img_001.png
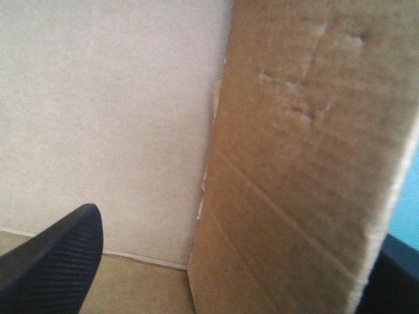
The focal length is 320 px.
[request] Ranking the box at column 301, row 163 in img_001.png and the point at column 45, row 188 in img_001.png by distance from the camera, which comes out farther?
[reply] the point at column 45, row 188 in img_001.png
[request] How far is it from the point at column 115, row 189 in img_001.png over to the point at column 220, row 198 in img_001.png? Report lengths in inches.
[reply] 3 inches
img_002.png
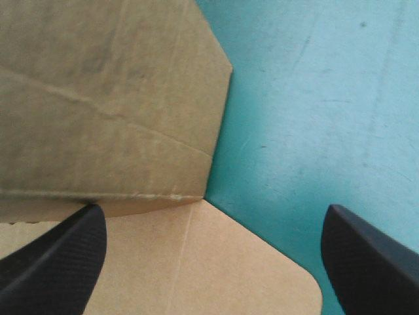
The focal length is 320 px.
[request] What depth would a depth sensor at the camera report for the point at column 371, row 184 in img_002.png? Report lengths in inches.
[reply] 8 inches
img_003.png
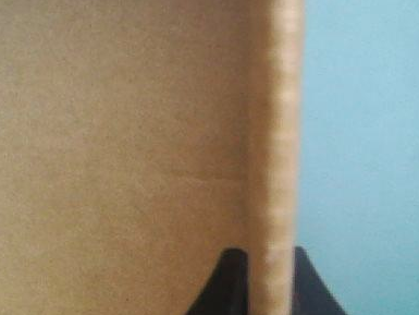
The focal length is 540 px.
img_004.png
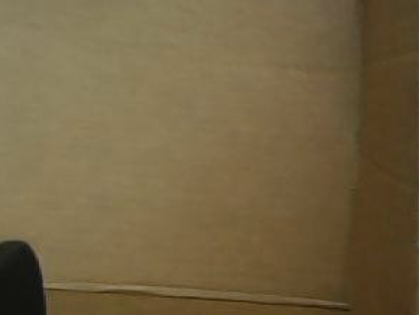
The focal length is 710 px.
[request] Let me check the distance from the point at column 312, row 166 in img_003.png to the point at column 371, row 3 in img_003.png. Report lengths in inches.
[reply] 4 inches
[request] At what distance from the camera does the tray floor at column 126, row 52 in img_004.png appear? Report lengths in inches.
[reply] 10 inches
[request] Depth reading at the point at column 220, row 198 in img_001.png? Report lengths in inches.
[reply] 6 inches
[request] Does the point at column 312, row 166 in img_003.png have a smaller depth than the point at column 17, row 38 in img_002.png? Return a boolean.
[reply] false
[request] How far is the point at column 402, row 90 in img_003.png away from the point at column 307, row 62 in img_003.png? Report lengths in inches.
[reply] 2 inches
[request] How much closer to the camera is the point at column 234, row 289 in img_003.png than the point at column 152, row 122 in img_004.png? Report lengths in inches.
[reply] 7 inches
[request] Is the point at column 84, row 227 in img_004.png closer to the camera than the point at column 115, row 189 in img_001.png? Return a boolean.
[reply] false
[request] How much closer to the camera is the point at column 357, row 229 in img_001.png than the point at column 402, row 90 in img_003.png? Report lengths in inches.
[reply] 8 inches
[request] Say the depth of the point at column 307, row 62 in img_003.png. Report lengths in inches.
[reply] 11 inches
